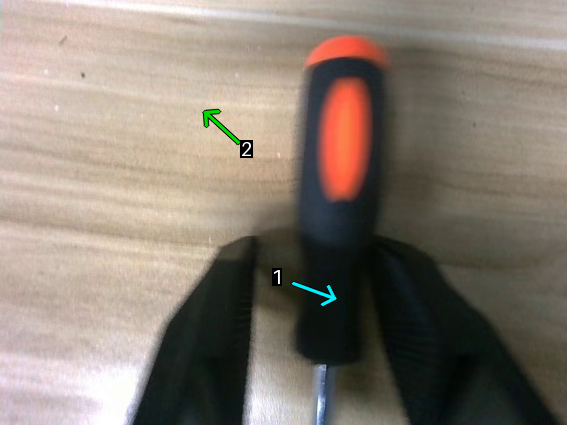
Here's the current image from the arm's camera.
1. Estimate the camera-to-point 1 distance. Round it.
9 centimetres
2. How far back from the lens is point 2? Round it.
11 centimetres
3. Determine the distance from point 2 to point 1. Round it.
7 centimetres
